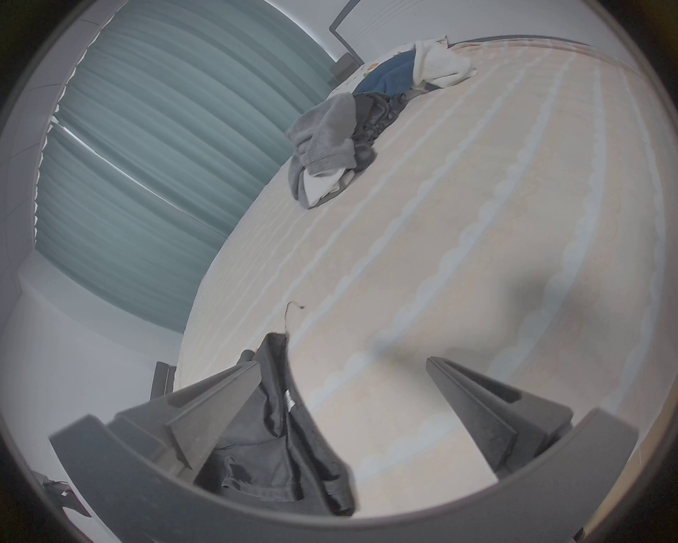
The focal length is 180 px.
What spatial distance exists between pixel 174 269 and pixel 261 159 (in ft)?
4.461

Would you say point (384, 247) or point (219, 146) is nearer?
point (384, 247)

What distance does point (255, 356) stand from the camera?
22.6cm

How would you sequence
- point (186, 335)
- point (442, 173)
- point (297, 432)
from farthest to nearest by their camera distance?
point (186, 335), point (442, 173), point (297, 432)

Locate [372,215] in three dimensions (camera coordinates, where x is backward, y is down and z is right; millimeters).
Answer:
(-219, -69, 42)

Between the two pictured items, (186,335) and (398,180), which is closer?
(398,180)

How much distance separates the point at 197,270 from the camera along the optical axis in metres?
1.566

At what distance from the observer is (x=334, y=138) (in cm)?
25.7

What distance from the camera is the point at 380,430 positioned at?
0.350ft

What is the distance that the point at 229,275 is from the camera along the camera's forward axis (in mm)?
598

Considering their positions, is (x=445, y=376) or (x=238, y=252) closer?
(x=445, y=376)

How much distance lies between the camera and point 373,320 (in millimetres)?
157

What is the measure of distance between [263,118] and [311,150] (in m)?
1.322

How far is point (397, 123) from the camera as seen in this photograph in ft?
0.980

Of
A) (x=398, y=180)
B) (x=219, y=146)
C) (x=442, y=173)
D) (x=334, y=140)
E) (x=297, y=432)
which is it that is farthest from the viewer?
(x=219, y=146)

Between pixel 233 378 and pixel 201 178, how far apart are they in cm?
167.6

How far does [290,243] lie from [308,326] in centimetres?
18.7

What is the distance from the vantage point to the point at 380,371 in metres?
0.131

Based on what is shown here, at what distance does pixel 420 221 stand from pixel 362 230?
0.072 meters

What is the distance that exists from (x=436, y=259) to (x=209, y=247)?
187.2 cm

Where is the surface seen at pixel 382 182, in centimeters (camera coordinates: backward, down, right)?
(-23.8, -12.4, 6.1)

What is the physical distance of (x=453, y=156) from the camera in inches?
6.70

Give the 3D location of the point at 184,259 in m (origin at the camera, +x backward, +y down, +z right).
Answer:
(-1.449, -0.115, -1.492)
